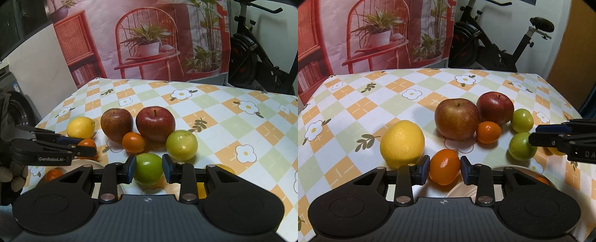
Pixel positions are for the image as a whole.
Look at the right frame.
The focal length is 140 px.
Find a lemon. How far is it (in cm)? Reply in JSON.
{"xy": [402, 143], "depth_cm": 15.0}
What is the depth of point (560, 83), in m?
0.611
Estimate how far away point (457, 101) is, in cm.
20.0
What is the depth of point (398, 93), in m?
0.296
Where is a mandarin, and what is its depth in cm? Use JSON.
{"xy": [444, 167], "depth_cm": 14.3}
